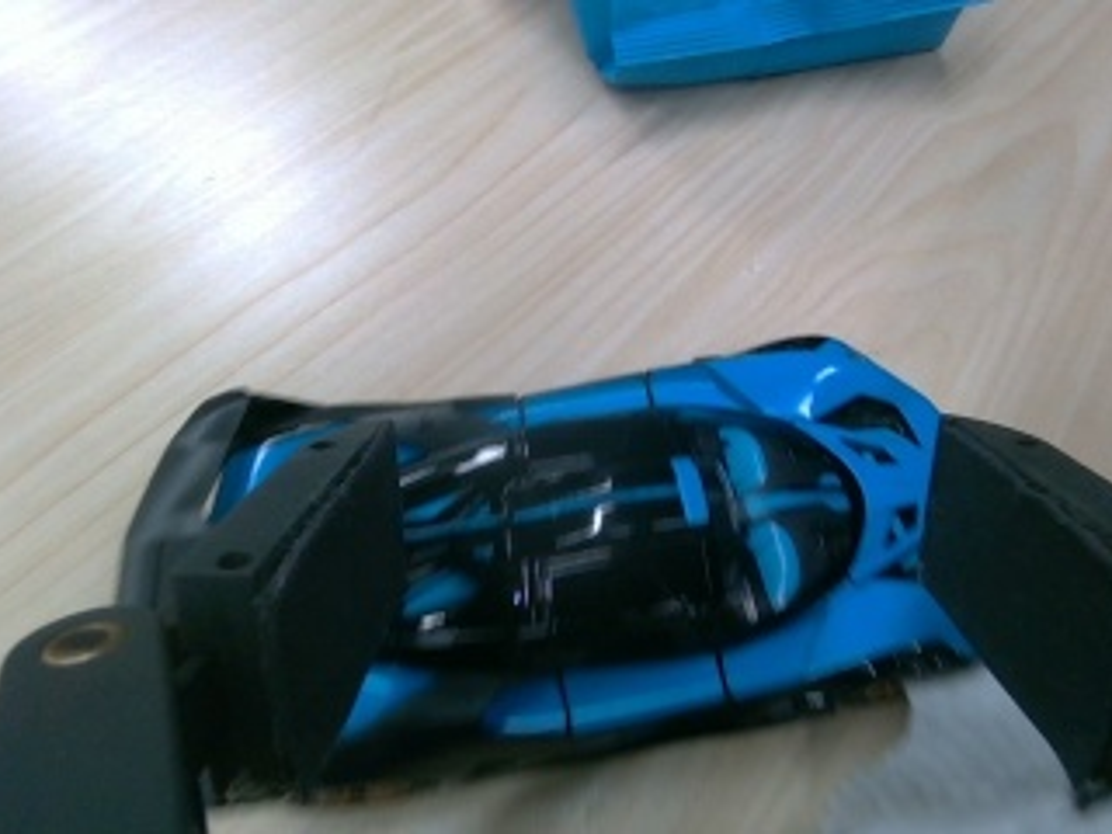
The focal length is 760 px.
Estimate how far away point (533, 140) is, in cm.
21.8
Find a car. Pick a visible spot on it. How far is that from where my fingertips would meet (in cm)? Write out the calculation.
Where the fingertips would meet: pixel (655, 467), depth ≈ 11.4 cm
Car: pixel (658, 519), depth ≈ 11.8 cm
Ahead = object depth - fingertip depth = 11.8 - 11.4 = 0.4 cm
Right of the fingertips ≈ 0.1 cm
Down from the fingertips ≈ 0.8 cm
Straight-line distance = √(ahead² + right² + down²) = √(0.4² + 0.1² + 0.8²) = 0.9 cm
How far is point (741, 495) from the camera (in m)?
0.127
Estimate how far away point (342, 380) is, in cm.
17.5
